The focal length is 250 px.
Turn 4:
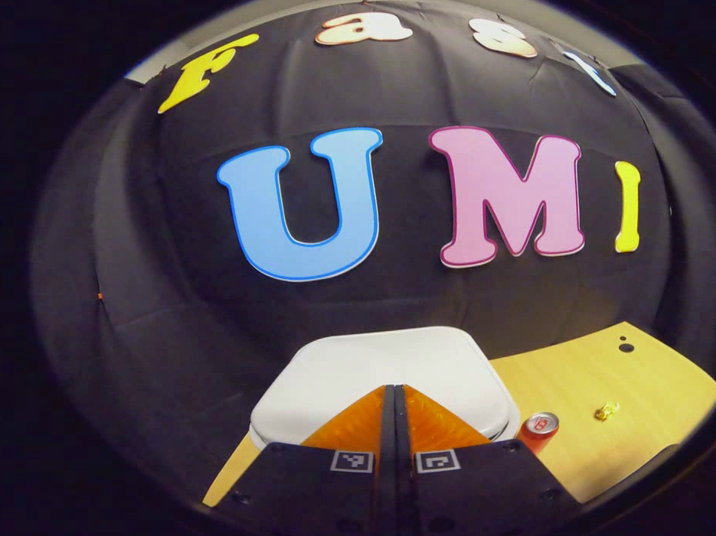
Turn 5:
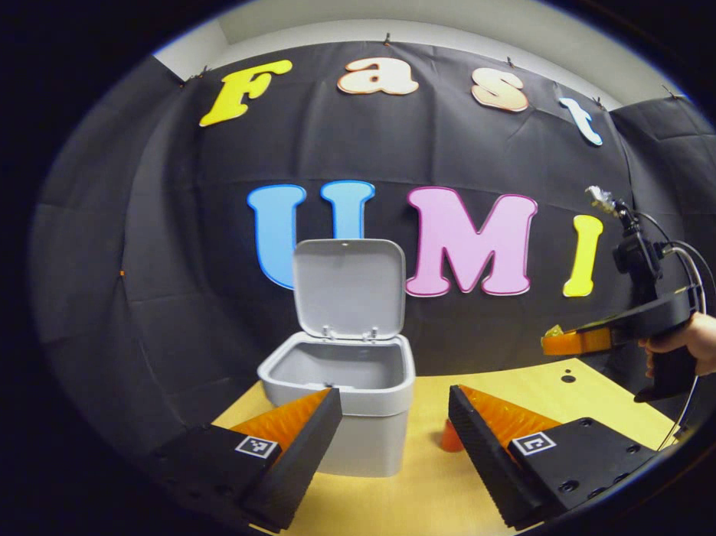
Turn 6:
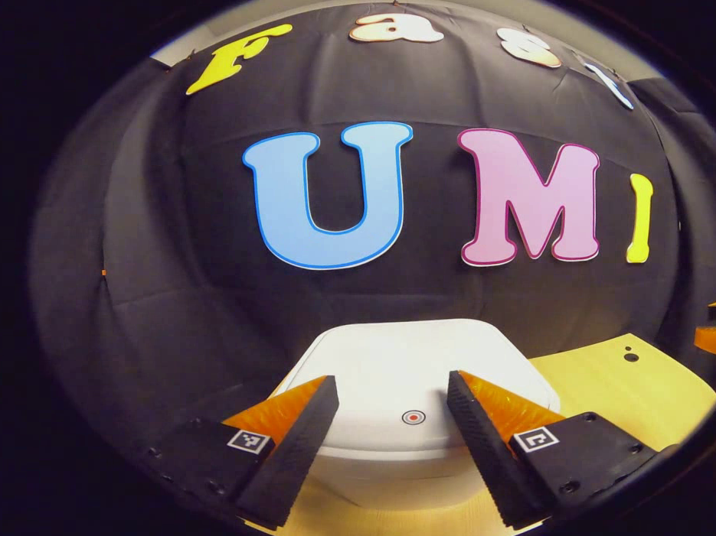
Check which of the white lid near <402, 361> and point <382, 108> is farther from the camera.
Point <382, 108>
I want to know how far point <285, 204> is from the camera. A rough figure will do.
45 cm
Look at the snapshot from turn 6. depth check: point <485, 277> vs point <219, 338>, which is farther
Point <219, 338>
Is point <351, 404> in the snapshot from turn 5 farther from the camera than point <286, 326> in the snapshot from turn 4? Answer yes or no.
No
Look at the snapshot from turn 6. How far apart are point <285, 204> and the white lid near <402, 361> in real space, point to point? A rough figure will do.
38 cm
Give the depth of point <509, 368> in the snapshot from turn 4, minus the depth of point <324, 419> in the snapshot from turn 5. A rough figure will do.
39 cm
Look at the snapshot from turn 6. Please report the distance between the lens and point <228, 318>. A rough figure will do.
57 cm
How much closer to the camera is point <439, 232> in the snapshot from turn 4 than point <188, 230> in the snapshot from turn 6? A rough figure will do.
7 cm
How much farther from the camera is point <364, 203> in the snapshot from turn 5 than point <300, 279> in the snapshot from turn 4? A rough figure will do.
10 cm
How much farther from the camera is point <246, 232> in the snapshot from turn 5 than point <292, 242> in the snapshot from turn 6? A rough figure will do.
16 cm
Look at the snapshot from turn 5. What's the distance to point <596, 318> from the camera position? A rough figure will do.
56 cm
